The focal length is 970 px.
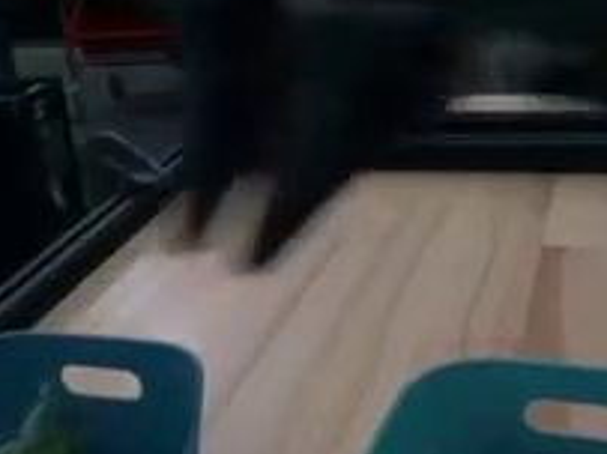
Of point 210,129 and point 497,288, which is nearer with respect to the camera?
point 210,129

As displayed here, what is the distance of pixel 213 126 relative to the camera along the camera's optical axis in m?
0.29

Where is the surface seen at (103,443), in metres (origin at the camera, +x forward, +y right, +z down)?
(0.359, -0.076, 0.082)

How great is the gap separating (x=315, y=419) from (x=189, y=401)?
8.1 cm

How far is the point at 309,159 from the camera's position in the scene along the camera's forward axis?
0.905ft

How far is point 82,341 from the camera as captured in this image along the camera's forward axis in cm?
35.4

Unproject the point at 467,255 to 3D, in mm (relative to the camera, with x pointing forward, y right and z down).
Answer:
(540, 90, 17)

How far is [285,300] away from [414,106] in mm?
247

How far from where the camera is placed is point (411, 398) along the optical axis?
29.7 cm

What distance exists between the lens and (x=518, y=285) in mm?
498

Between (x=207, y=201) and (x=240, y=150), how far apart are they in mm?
18

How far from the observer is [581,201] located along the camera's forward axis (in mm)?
594

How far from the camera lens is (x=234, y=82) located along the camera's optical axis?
28.7cm

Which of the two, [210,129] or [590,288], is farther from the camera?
[590,288]

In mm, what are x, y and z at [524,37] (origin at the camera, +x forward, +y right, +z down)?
(229, 50, -42)

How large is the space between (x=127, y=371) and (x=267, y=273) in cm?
18.9

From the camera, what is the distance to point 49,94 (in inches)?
99.04

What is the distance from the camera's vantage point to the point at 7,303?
19.26 inches

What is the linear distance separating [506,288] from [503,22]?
0.28m

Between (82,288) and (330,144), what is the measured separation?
305 millimetres
